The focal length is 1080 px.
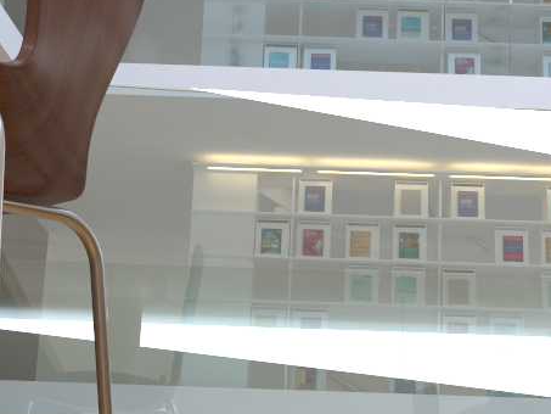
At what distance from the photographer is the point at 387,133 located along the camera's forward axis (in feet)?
5.56

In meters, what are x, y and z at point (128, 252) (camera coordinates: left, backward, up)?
(0.22, -1.63, -0.07)

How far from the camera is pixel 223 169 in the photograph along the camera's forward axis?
1669mm

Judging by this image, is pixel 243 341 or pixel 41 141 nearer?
pixel 41 141

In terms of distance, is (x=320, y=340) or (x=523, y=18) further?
(x=523, y=18)

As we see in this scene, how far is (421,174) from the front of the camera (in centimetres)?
168

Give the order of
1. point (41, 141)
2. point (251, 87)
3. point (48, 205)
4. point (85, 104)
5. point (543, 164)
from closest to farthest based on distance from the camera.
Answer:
point (41, 141), point (85, 104), point (48, 205), point (543, 164), point (251, 87)

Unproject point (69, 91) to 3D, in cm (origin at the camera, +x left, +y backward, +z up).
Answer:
(15, -83, 9)

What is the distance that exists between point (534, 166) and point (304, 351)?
0.47m

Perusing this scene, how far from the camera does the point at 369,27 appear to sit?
7.18m

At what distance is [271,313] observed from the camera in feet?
5.27

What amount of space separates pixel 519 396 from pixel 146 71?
5.69 m

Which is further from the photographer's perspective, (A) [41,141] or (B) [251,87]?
(B) [251,87]

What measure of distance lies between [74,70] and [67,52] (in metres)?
0.02

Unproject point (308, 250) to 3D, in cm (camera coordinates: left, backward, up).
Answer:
(-5, -164, -7)

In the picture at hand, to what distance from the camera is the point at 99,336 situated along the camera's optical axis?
936 mm

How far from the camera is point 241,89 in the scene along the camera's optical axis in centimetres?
697

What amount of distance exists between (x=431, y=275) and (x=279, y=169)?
0.28 meters

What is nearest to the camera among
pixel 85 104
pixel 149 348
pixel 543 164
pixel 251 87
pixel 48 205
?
pixel 85 104

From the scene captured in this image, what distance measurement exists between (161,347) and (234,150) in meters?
0.32

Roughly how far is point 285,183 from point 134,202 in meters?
0.23

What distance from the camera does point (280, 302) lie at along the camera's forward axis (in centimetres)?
161

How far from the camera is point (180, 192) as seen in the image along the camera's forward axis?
166cm
